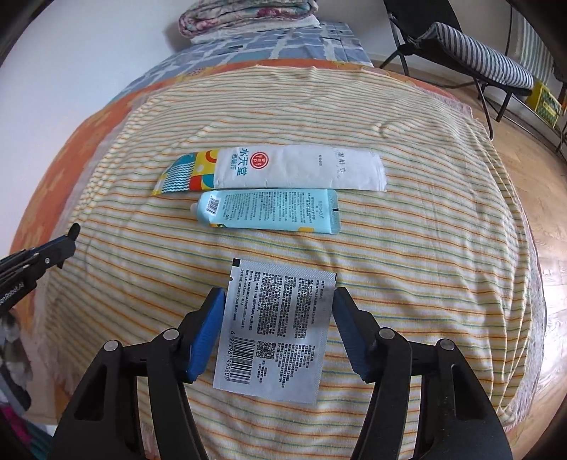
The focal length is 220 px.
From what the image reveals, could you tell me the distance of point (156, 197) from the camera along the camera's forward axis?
178 millimetres

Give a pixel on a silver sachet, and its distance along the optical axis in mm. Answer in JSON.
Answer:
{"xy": [274, 325], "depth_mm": 107}

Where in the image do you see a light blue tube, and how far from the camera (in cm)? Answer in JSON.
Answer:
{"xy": [269, 210], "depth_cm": 14.8}

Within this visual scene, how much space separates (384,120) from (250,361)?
256 mm

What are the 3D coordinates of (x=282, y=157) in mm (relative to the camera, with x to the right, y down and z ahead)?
(3, -59, 160)

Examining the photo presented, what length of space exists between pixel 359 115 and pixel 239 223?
181mm

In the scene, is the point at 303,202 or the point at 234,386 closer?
the point at 234,386

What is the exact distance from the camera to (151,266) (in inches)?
5.76

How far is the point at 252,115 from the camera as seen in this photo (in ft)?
0.712

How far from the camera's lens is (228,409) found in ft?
0.323

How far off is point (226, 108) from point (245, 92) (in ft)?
0.147

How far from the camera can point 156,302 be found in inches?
5.25

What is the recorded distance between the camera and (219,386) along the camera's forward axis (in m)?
0.099

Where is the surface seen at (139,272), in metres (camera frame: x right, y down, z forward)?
(-0.109, 0.029, 0.145)

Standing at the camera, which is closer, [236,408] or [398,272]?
[236,408]

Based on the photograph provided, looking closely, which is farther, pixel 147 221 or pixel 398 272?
pixel 147 221

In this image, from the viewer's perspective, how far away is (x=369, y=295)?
123 mm

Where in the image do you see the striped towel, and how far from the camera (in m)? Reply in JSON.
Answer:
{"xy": [425, 247], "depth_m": 0.133}

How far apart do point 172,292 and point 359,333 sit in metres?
0.122

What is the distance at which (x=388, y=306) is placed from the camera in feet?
0.386
